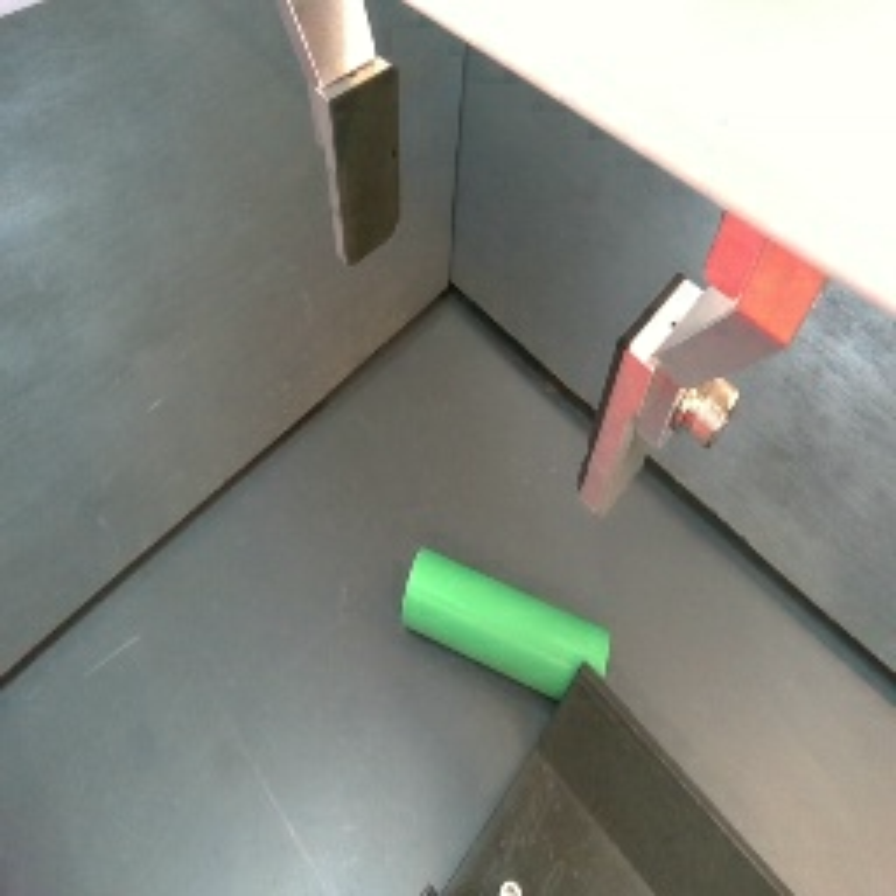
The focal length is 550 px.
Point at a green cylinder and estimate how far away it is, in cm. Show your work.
Position in the image: (488, 621)
Opposite edges: (408, 583), (604, 675)
Span in pixels = sqrt((604 - 408)**2 + (675 - 583)**2) = 217 px
Actual span ~ 9.9 cm
Depth = focal length * actual span / span in pixels = 550 * 9.9 / 217 = 25.1 cm
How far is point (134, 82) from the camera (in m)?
0.295
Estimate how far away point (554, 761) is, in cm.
25.7
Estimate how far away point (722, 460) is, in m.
0.314
